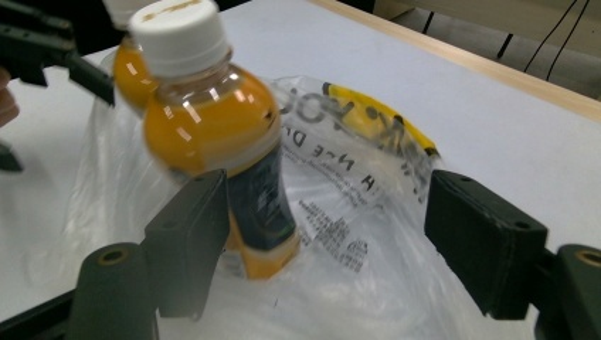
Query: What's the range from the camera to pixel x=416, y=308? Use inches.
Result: 7.4 inches.
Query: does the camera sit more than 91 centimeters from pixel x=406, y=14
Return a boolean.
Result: True
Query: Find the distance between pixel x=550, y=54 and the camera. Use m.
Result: 1.450 meters.
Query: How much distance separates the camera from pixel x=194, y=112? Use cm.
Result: 11.3 centimeters.
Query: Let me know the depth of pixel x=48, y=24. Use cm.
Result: 23.5 centimeters.
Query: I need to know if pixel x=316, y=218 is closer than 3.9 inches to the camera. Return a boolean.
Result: False
